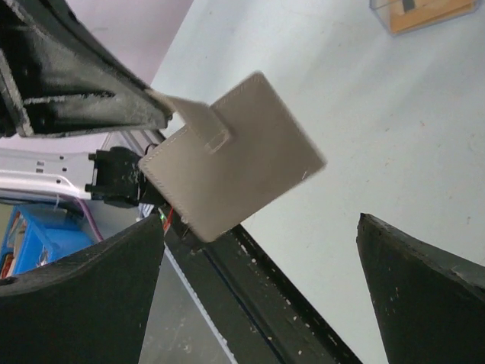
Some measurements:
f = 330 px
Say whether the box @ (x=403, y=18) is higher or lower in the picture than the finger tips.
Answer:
higher
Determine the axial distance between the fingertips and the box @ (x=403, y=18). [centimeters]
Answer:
30.4 cm
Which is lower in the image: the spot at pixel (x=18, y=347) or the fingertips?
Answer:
the spot at pixel (x=18, y=347)
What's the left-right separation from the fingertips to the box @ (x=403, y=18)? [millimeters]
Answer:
right: 164 mm
